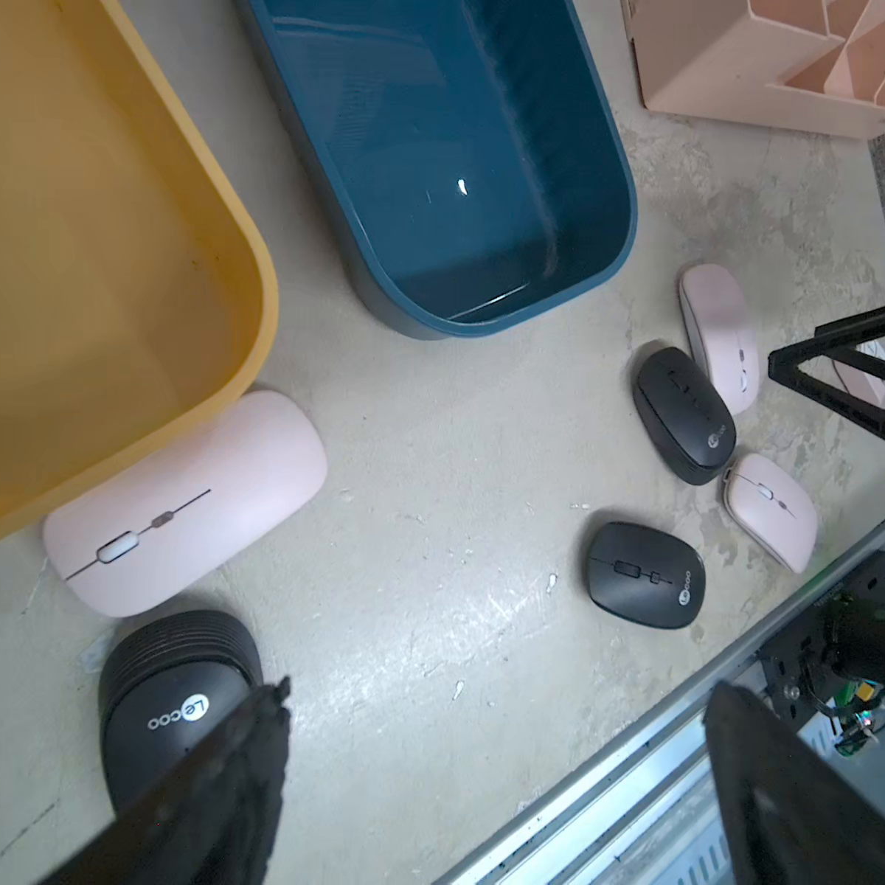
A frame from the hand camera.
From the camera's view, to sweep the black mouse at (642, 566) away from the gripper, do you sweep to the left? no
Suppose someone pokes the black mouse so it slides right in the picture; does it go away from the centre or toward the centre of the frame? away from the centre
